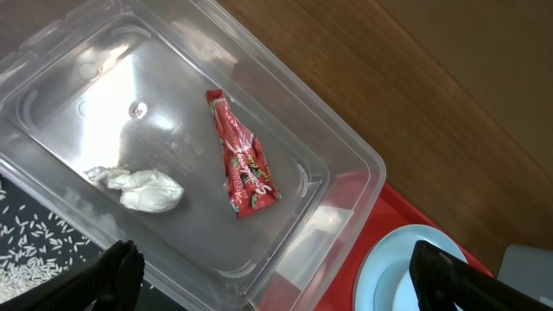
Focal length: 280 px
Input: How much further from the camera does point (401, 202) appear to be than point (176, 111)?
Output: roughly 5.9 centimeters
Input: depth from camera for point (407, 178)
Output: roughly 38.6 centimeters
Input: How do point (203, 15) and point (150, 158) compare, which is closer to the camera?
Output: point (203, 15)
Input: Estimate depth: point (326, 71).
Output: roughly 37.3 centimeters
Input: Guess how far point (346, 43) is from the lens.
Output: roughly 39.2 centimeters
Input: How long would a straight line from point (326, 71) to point (346, 43) be?
Output: roughly 5.9 centimeters
Input: how far apart point (150, 158) and point (203, 15)
Output: roughly 14.4 centimeters
